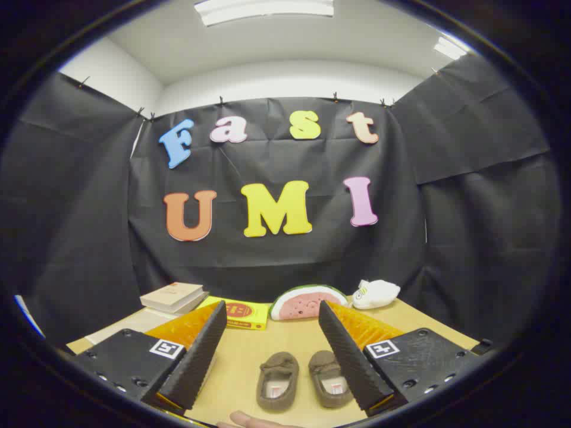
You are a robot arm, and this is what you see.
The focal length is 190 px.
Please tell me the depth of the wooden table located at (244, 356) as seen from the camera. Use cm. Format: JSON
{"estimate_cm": 36.8}
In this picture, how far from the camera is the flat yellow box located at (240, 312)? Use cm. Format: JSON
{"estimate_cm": 59.9}
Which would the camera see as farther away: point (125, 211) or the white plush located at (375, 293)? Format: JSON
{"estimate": "point (125, 211)"}
